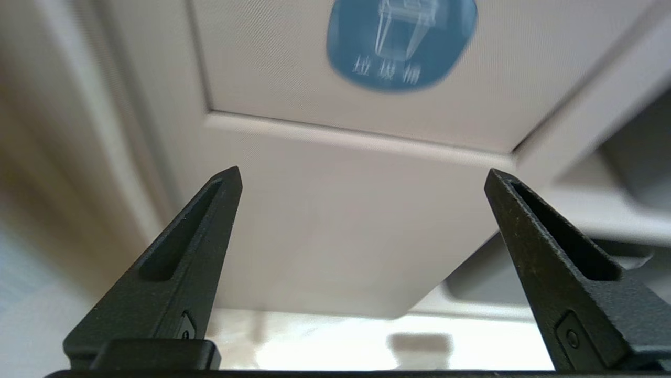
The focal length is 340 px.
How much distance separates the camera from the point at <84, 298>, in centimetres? 38.5 cm
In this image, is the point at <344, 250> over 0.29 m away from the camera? Yes
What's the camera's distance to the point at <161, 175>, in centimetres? 33.6 cm
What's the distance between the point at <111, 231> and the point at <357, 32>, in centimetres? 32.8 cm
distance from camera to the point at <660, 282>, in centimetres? 64.5 cm
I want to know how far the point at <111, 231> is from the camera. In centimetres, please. 36.9 cm
